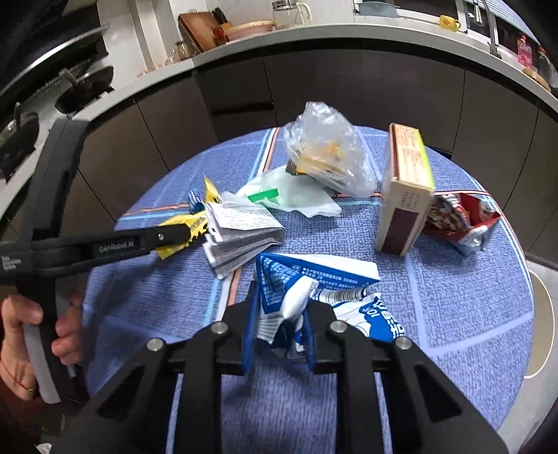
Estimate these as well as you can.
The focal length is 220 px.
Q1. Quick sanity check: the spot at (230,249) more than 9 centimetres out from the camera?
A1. Yes.

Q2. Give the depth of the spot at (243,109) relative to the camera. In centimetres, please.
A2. About 78.4 centimetres.

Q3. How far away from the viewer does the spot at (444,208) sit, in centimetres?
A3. Somewhere near 12.7 centimetres.

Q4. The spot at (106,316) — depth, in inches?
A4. Around 6.5 inches.

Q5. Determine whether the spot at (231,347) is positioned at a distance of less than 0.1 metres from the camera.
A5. Yes.

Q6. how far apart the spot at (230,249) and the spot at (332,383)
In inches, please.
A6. About 5.0 inches apart.

